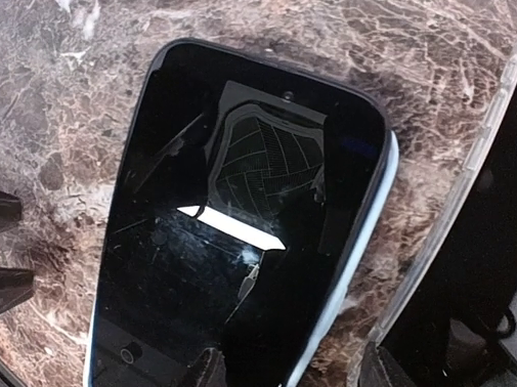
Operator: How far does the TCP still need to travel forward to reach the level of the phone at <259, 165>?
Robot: 2.3 centimetres
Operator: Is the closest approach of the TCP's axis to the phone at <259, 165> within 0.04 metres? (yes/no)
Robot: no
